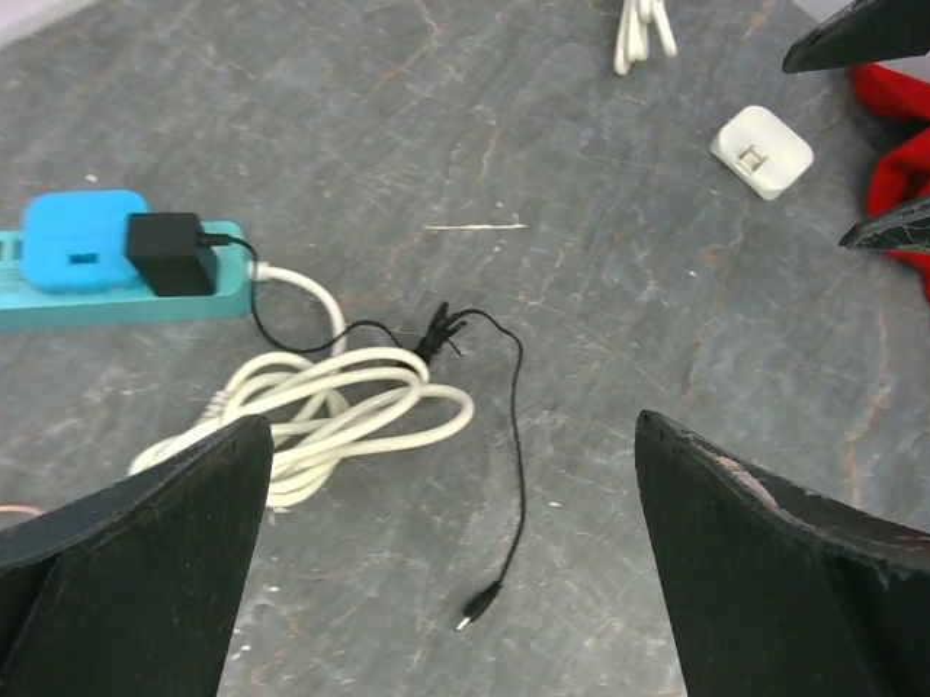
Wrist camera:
**Would the left arm have the shorter reach to the white adapter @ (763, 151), if arms stood at the photo's left and right edges? Answer in JSON.**
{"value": "no"}

**If this photo were rotated 180 degrees, would the white adapter end up right of centre? Answer in JSON.**
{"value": "no"}

